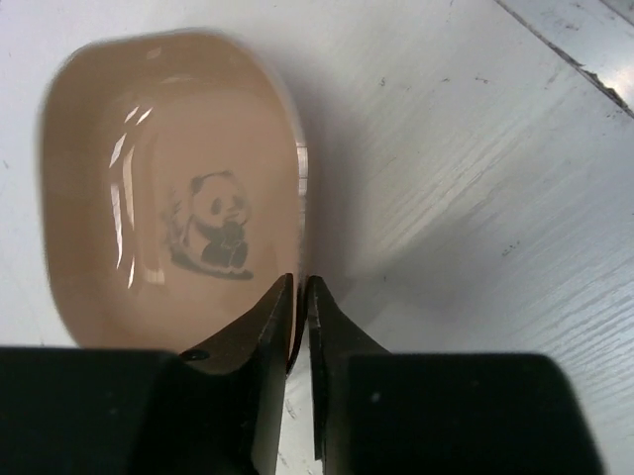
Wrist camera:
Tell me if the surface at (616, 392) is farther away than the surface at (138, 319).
No.

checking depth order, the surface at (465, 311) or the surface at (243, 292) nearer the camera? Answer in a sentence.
Between the surface at (243, 292) and the surface at (465, 311), the nearer to the camera turns out to be the surface at (465, 311).

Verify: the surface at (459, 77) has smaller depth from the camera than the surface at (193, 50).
Yes.

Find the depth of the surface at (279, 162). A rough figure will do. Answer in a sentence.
The surface at (279, 162) lies at roughly 15cm from the camera.

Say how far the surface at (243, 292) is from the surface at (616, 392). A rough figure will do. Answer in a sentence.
The actual distance between the surface at (243, 292) and the surface at (616, 392) is close to 14cm.

